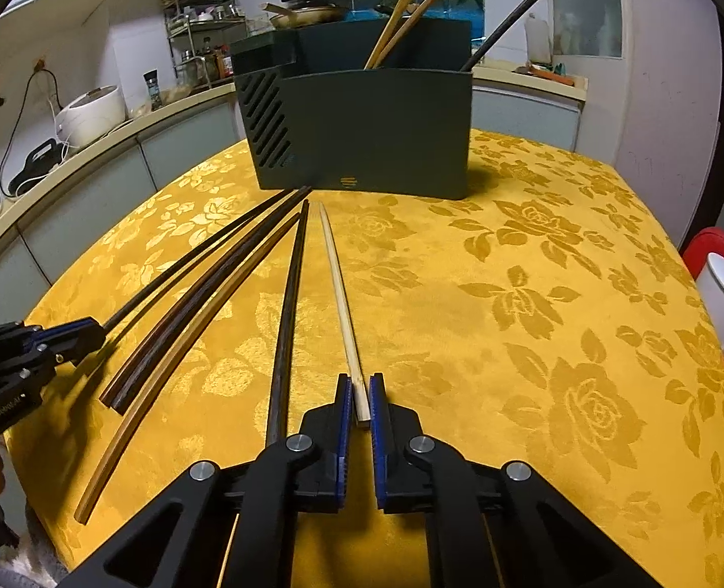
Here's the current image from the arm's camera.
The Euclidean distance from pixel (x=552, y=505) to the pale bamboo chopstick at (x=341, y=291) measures 0.15 metres.
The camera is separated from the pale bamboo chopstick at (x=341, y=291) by 0.18 metres.
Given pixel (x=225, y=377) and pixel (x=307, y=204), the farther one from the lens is pixel (x=307, y=204).
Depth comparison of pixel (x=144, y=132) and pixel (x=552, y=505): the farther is pixel (x=144, y=132).
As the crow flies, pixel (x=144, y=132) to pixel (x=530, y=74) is 1.17 metres.
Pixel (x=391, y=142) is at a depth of 0.23 metres.
